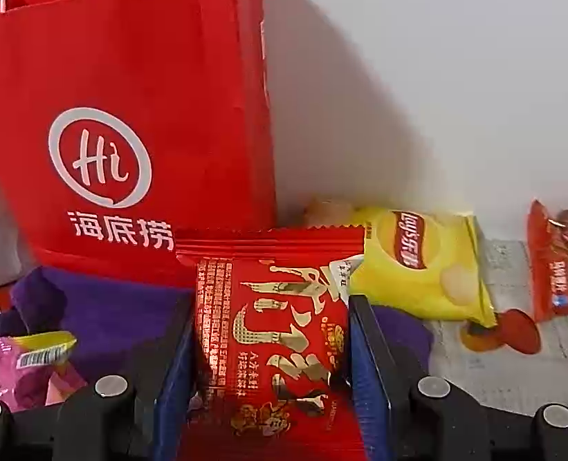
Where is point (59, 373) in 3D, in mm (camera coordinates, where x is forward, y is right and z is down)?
(251, -152, 101)

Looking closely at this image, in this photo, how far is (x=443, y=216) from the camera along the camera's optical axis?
39.1 centimetres

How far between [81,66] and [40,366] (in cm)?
19.7

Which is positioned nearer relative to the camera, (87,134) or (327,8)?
(87,134)

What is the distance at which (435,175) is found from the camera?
38.6cm

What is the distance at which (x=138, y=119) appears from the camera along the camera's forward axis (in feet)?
0.805

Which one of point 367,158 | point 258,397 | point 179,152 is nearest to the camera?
point 258,397

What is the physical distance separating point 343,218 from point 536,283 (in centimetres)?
20.3

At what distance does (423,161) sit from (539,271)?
16.0cm

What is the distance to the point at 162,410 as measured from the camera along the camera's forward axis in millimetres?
75

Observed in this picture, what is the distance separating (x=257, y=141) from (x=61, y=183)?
0.157 meters

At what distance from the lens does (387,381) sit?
0.082m

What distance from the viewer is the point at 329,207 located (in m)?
0.397

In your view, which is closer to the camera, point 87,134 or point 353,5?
point 87,134

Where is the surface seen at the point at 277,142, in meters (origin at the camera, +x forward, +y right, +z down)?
(0.377, -0.005, -0.079)

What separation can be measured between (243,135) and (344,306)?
6.16 inches

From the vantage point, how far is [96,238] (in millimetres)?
328

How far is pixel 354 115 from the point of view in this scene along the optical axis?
35.4 centimetres

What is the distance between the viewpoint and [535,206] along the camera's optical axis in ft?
1.288

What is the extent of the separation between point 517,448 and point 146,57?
23.6 centimetres

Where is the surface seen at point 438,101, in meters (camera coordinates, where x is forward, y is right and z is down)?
(0.338, 0.134, -0.109)

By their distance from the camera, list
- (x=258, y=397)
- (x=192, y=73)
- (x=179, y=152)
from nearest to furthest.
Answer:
(x=258, y=397)
(x=192, y=73)
(x=179, y=152)

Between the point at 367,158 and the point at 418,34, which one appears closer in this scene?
the point at 418,34
